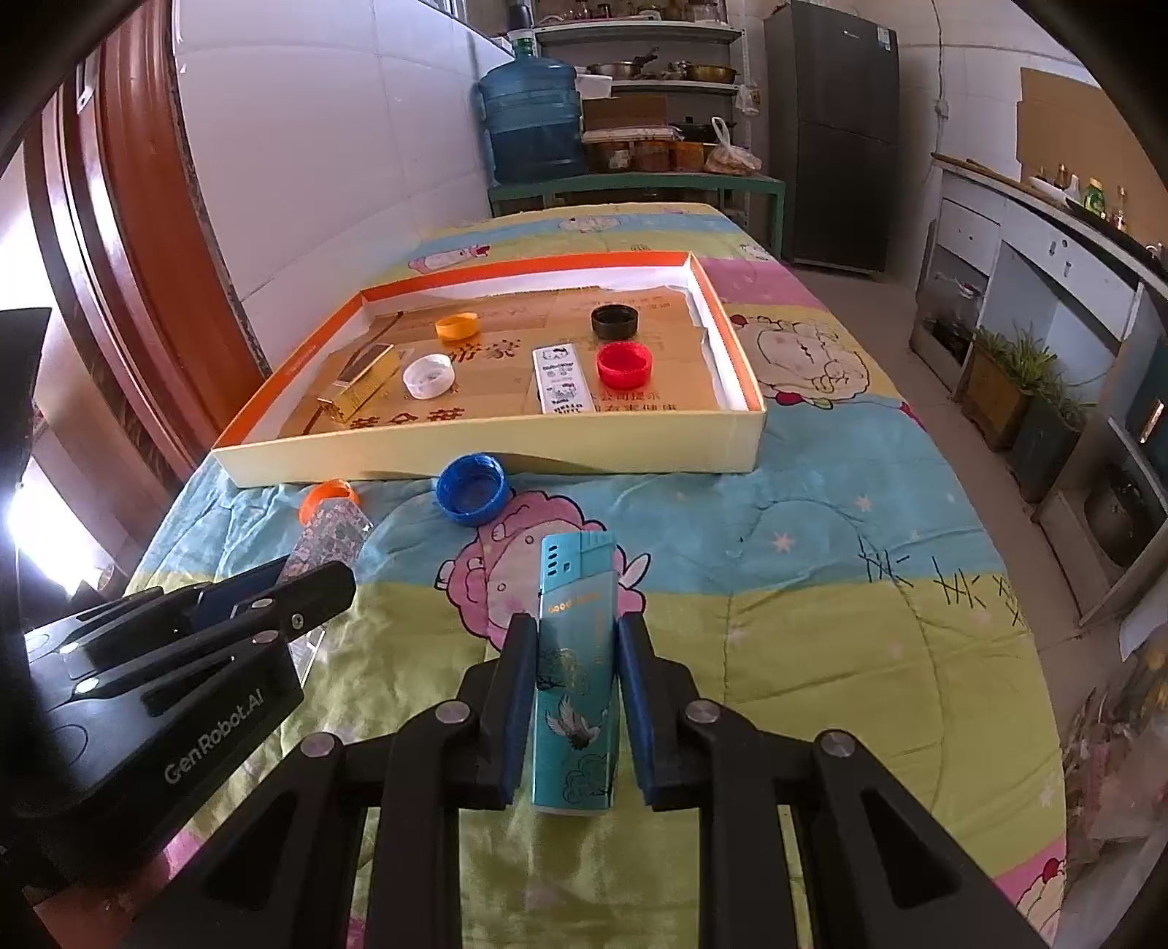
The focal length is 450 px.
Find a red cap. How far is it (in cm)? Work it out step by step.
Pixel: (622, 363)
Opposite edges: (597, 365), (651, 365)
Apparent size = 651 - 597 = 54 px
Physical size: about 3.0 cm
Depth = focal length * physical size / apparent size = 450 * 3.0 / 54 = 25.0 cm
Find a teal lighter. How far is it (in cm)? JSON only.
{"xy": [574, 726], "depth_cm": 10.6}
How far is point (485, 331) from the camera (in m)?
0.294
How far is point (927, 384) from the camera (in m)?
1.098
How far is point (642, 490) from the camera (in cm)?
18.4
